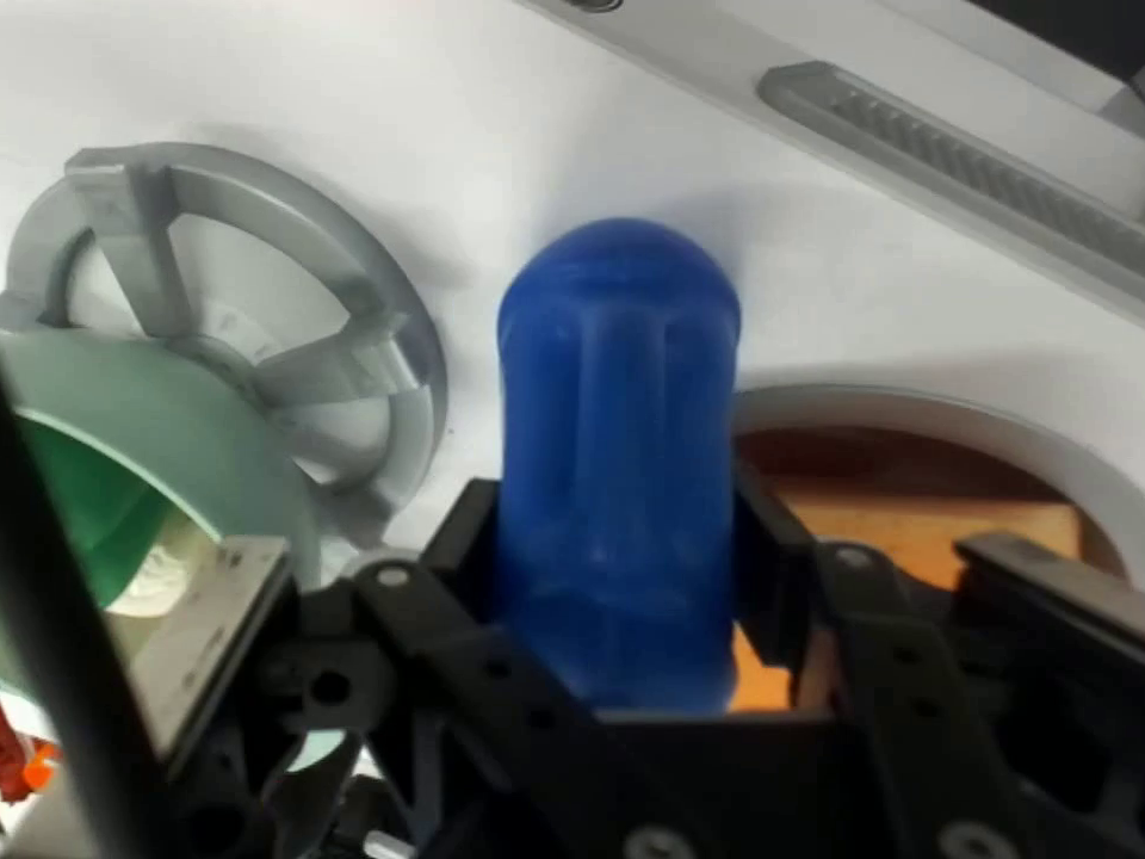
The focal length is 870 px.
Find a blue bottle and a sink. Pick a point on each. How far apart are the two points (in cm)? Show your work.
Blue bottle: at (616, 465), depth ≈ 13.3 cm
Sink: at (1087, 483), depth ≈ 20.4 cm
Difference across the image ≈ 12.3 cm
Depth difference = 20.4 - 13.3 = 7.1 cm
Distance = sqrt(difference across the image^2 + depth difference^2) = sqrt(12.3^2 + 7.1^2) = 14.2 cm
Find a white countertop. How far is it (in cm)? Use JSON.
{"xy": [431, 109], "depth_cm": 19.4}
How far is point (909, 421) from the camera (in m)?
0.206
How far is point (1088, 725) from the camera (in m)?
0.105
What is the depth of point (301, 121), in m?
0.204
